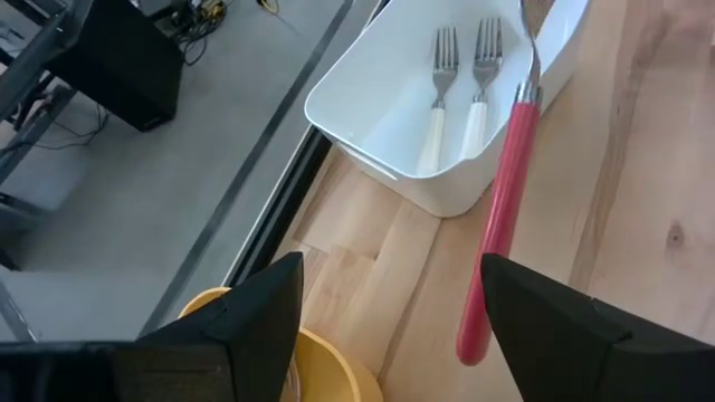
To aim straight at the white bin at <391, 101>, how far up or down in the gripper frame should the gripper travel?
Jog 30mm up.
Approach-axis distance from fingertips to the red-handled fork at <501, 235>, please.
Close to 24mm.
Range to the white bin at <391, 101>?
About 344mm.
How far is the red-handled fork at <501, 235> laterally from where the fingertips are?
For the red-handled fork at <501, 235>: 41mm to the right.
